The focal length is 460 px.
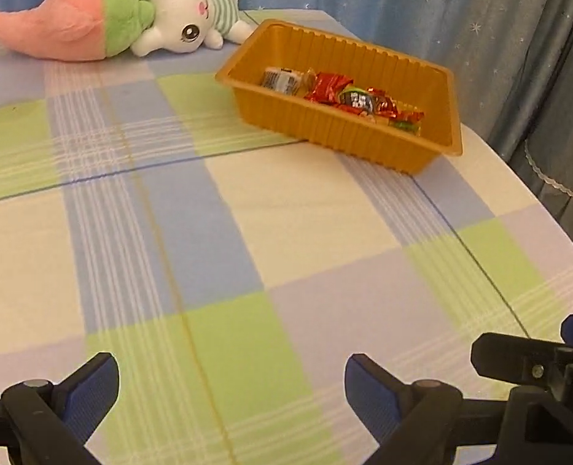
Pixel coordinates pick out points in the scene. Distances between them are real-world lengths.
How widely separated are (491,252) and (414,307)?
0.436ft

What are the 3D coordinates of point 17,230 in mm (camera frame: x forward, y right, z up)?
(369, -245, 4)

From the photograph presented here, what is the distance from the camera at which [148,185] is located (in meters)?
0.43

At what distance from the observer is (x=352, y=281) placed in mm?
399

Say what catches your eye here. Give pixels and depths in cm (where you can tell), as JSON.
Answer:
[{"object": "orange plastic tray", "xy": [441, 132]}, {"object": "plush toy rabbit", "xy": [128, 18], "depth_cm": 53.8}]

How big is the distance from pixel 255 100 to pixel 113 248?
0.22 metres

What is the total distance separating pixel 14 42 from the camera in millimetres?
538

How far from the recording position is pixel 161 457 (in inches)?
10.52

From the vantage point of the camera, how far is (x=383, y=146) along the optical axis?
0.48 meters

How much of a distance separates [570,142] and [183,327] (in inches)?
53.26

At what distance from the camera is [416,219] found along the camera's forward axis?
0.47m

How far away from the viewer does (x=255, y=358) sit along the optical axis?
0.33m

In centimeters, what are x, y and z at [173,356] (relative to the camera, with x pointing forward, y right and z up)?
(32.1, -8.2, -9.1)

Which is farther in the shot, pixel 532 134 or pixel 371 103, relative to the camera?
pixel 532 134

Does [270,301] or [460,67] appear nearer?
[270,301]

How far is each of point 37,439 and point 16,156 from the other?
1.498 feet

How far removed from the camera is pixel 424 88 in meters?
0.60
